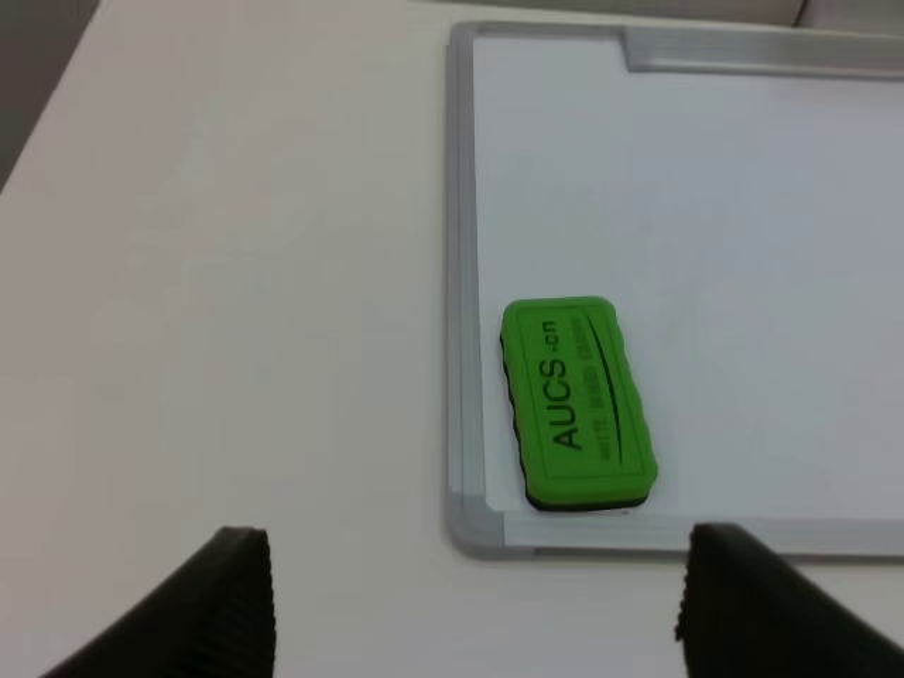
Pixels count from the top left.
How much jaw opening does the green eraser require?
0.057 m

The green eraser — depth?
0.382 m

